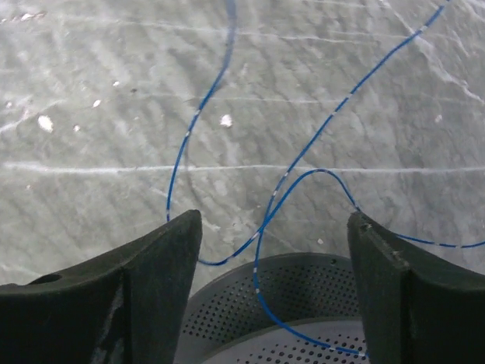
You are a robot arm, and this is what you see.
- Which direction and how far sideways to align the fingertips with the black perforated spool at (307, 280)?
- right by 1.9 cm
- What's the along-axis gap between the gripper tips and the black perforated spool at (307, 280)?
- about 0.9 cm
